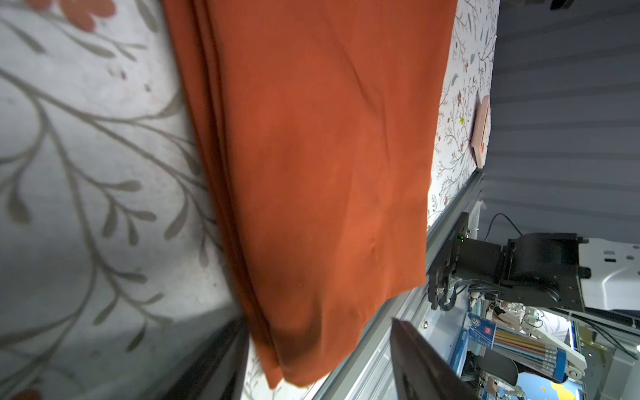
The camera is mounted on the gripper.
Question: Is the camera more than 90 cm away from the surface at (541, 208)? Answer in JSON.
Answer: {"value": false}

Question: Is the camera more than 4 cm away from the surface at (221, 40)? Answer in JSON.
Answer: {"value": true}

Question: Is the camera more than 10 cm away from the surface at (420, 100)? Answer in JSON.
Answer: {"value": true}

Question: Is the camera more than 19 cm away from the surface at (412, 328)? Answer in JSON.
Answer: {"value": false}

